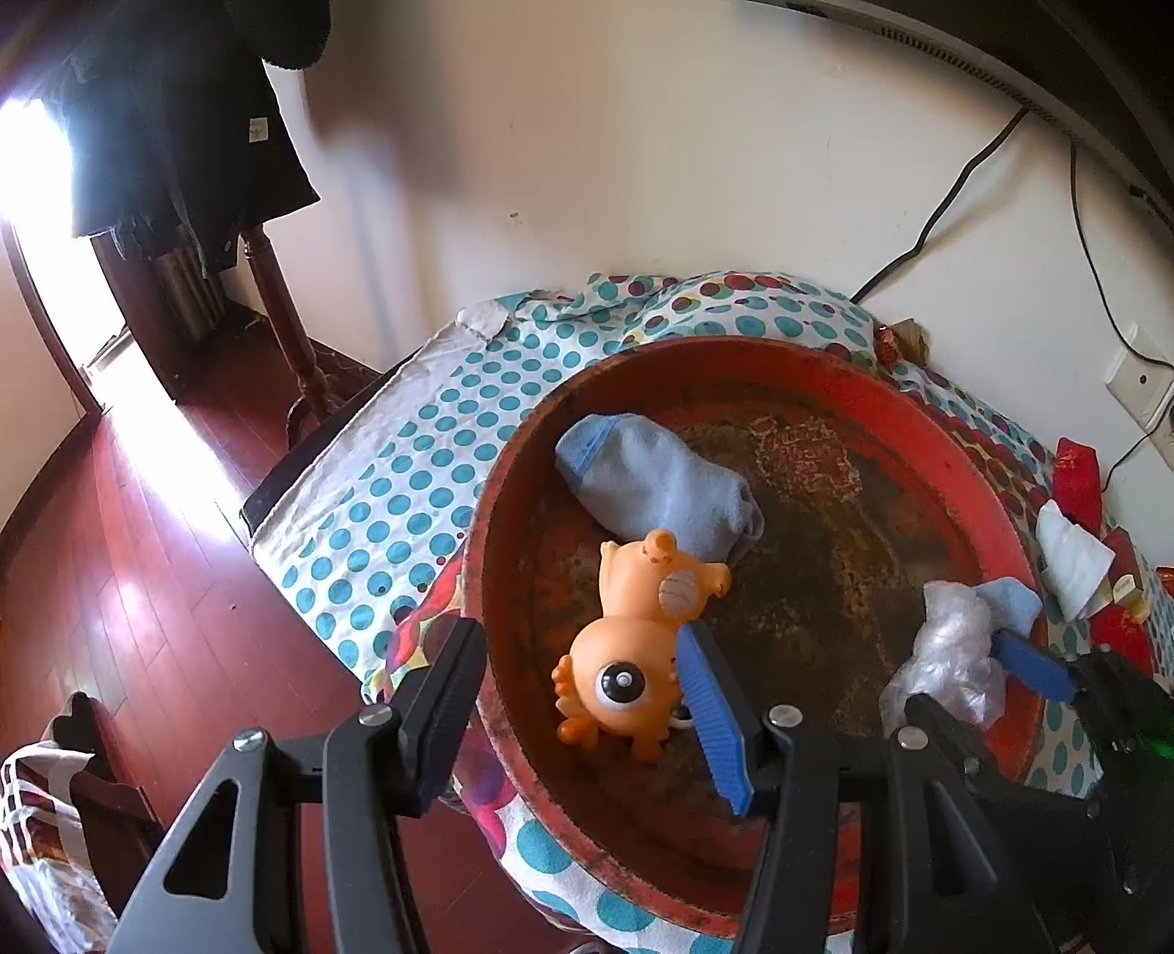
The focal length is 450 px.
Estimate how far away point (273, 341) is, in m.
1.384
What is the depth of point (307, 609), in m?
0.344
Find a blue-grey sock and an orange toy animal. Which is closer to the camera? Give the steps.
Blue-grey sock: pixel (633, 475), depth ≈ 19.7 cm
Orange toy animal: pixel (617, 674), depth ≈ 13.7 cm
Compare the depths: 13.7 < 19.7
Answer: orange toy animal
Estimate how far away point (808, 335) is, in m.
0.305
